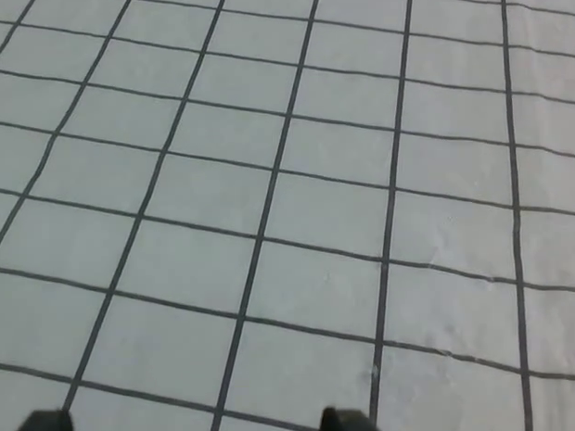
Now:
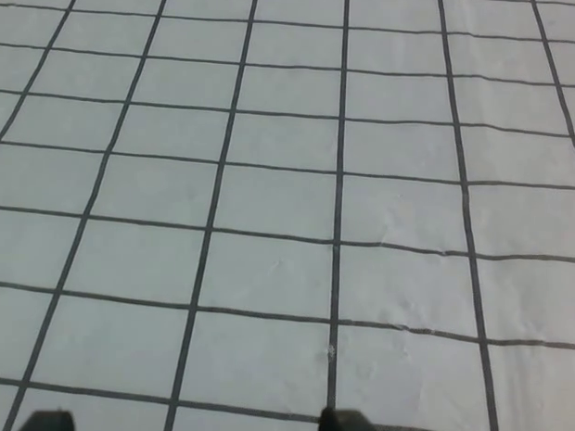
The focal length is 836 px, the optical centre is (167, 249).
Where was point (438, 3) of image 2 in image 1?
[501, 13]
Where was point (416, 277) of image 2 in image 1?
[463, 302]
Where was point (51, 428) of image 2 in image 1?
on the gripper
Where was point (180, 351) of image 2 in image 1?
[227, 361]
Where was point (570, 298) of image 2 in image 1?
out of view
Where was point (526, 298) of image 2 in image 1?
[570, 332]
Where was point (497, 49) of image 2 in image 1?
[559, 67]
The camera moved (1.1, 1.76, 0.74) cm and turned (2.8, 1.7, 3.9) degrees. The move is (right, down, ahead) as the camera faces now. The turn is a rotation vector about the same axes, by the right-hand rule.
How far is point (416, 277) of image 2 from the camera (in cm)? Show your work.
In image 1: (463, 302)
Lens distortion: small
Corrected for the turn = (463, 302) rotated by (-2.8, -1.7, -3.9) degrees = (441, 323)
Parallax in y = 323 - 277 = 46 px
Pixels from centre = 323 - 249 = 74 px
Depth = (focal length · move down - pixels from centre · move ahead) / parallax = (836 · 1.76 - 74 · 0.74) / 46 = (1471.36 - 54.76) / 46 = 1416.6 / 46 = 30.8 cm
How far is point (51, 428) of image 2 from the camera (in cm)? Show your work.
In image 1: it moves with the camera, so can't triangulate
Depth ≈ 10.6 cm
